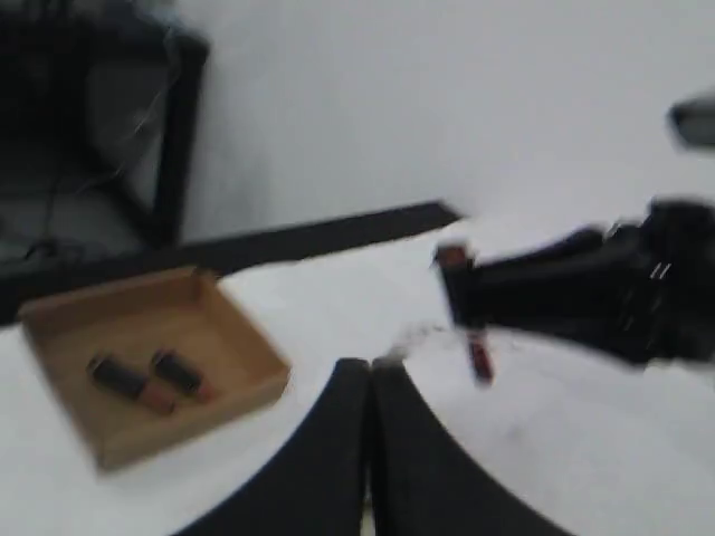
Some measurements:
Is the spot at pixel <137, 383> at less than 67 cm from the camera? True or false?
Answer:
True.
I'm trying to figure out if the spot at pixel <361, 461> or the spot at pixel <45, 403> is closer to the camera. Which?
Answer:
The spot at pixel <361, 461> is nearer.
What is the distance between the camera and the spot at pixel <583, 391>, in centimeters?
Answer:
The camera is 62.8 cm from the spot at pixel <583, 391>.
The spot at pixel <263, 170>: more than 70 cm from the lens or not? True or false?
Answer:
True.
what depth is the spot at pixel <73, 94> at
Answer in centimeters.
Answer:
184.0 cm.
